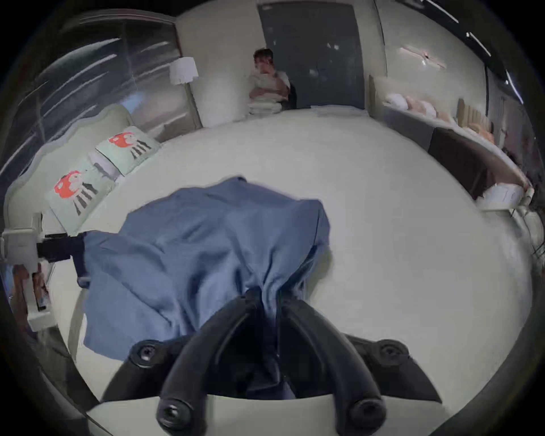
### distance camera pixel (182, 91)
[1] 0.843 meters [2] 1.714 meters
2

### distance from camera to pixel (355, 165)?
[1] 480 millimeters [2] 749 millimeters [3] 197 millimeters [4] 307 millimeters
4

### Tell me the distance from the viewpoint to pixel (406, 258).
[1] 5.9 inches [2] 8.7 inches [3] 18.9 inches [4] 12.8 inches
1

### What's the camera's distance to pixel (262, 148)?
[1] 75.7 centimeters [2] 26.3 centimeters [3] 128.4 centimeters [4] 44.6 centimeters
4

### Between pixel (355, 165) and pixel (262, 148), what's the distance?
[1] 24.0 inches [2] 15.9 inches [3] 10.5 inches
3

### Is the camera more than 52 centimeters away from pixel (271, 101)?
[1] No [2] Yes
2

